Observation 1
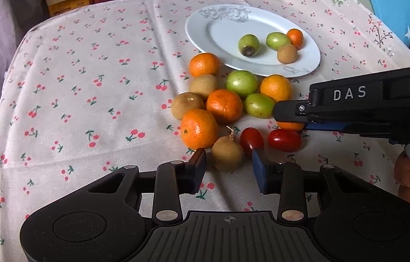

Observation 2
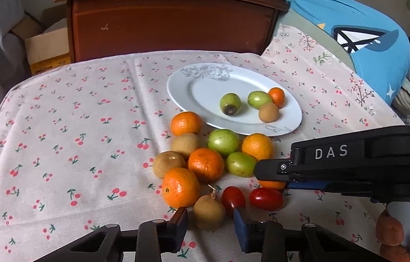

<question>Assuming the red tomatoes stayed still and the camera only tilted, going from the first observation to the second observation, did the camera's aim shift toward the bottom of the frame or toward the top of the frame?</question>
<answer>Toward the top of the frame</answer>
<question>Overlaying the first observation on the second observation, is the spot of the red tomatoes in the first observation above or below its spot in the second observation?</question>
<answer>Above</answer>
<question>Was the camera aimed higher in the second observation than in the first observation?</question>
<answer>Yes</answer>
